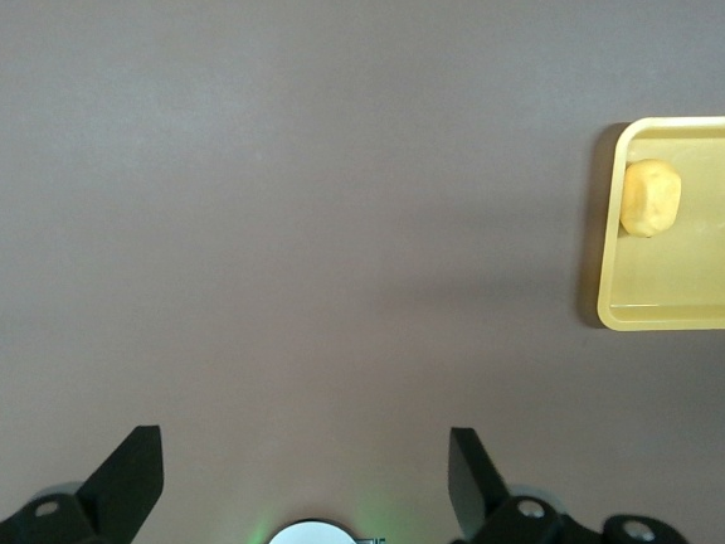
Tell me the distance between the tray at (670, 281) and the yellow potato at (651, 194). A rough figure will do.
131 mm.

How long is it, the yellow potato? A rough figure will do.
89 mm.

What depth does the camera see the yellow potato at? A rough figure will do.
560 mm.

Could you estimate how far the tray is from the camera? A rough figure will do.
617 mm.

